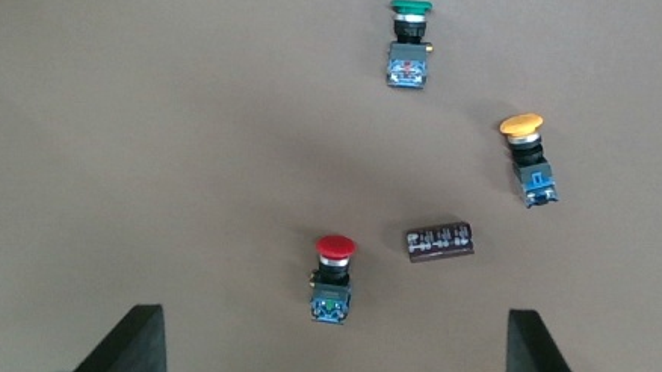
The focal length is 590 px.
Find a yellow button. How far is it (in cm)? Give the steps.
Position in the image: (522, 124)
Edges: (501, 130), (542, 121)
Size in the image = √((542 − 501)² + (130 − 121)²) = 42 px
Actual size ≈ 3.7 cm
Depth = focal length × actual size ÷ size in the image = 590 × 3.7 ÷ 42 = 52.0 cm
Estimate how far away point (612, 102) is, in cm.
54.7
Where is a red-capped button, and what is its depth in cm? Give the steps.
Position in the image: (334, 245)
Edges: (316, 247), (355, 247)
Size in the image = 355 − 316 = 39 px
Actual size ≈ 3.7 cm
Depth = focal length × actual size ÷ size in the image = 590 × 3.7 ÷ 39 = 56.0 cm
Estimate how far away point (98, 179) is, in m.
0.58
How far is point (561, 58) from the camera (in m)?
0.55
